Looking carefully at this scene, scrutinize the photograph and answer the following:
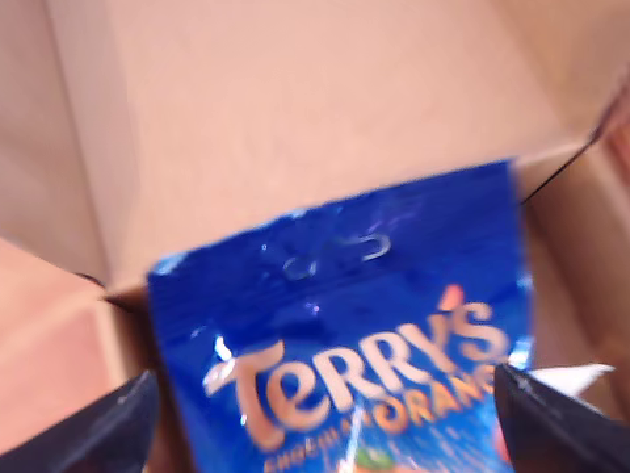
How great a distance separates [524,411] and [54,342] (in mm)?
238

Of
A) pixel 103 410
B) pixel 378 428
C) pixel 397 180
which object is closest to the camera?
pixel 103 410

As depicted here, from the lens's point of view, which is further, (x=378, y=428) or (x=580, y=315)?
(x=580, y=315)

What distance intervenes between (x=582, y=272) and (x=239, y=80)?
181 millimetres

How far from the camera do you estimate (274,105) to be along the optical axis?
0.262 m

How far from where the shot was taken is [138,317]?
24.5 centimetres

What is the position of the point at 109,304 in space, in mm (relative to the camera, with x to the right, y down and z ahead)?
(-81, 27, 232)

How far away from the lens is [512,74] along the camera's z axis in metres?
0.267

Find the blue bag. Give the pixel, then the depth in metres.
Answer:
(361,367), 0.173 metres

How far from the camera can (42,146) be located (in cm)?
22.7

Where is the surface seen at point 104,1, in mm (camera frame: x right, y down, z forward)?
(-101, -112, 287)

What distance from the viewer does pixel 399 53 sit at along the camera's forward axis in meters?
0.270

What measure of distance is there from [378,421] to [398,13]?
19.0 centimetres

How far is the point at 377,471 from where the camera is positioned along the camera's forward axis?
0.171m

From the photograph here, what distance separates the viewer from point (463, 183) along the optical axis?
0.182 meters

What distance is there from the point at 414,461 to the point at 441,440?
0.033 feet

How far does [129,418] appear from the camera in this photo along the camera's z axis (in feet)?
0.368

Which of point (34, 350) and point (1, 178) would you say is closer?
point (1, 178)
